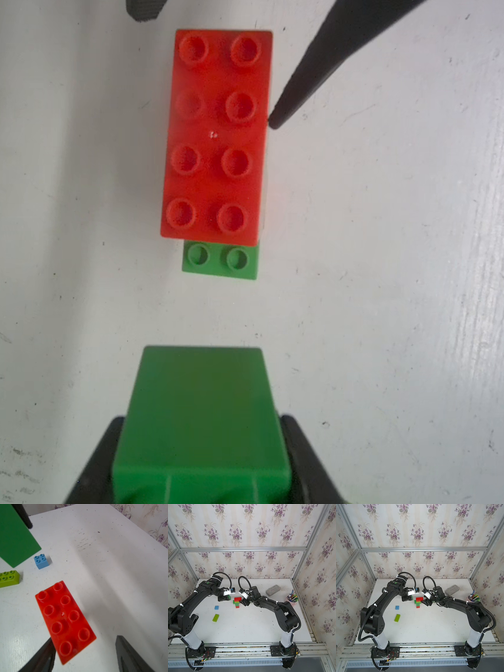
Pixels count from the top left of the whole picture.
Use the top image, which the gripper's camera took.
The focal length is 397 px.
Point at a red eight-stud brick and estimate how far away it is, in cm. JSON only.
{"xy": [217, 138], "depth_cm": 11.9}
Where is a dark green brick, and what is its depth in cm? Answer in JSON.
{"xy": [202, 412], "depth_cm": 8.0}
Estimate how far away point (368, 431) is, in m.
0.245
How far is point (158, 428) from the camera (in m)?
0.076
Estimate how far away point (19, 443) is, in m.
0.284
